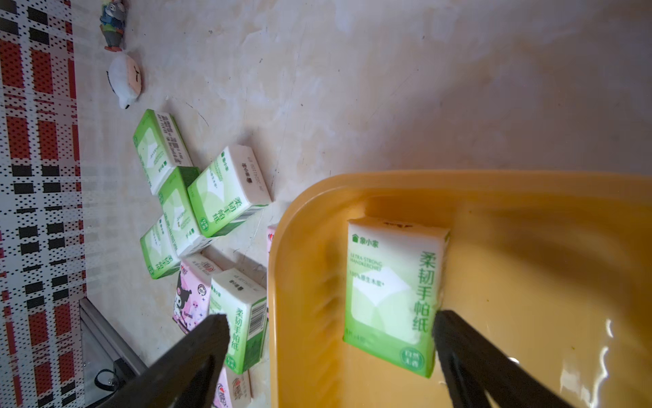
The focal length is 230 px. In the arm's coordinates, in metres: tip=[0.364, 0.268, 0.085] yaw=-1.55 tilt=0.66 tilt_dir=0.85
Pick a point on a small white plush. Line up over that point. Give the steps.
Small white plush: at (124, 79)
Where the gripper would land: (361, 295)
Gap right in the image ≈ -0.314 m
Gap up in the image ≈ 0.184 m
Image right, in the arm's axes = (cos(yaw), sin(yaw)) = (cos(-1.55), sin(-1.55)) = (0.021, -1.000)
Image up, in the arm's axes = (-sin(yaw), cos(yaw)) = (1.000, 0.021)
Move = gap right × image right + gap up × image up = -0.314 × (0.021, -1.000) + 0.184 × (1.000, 0.021) = (0.177, 0.318) m
Goal = tip + move = (0.364, 0.268) + (0.177, 0.318) = (0.541, 0.586) m
Distance to move = √(0.177² + 0.318²) = 0.364 m
Lined up already (within 0.02 m)? 0.364 ≥ 0.02, so no
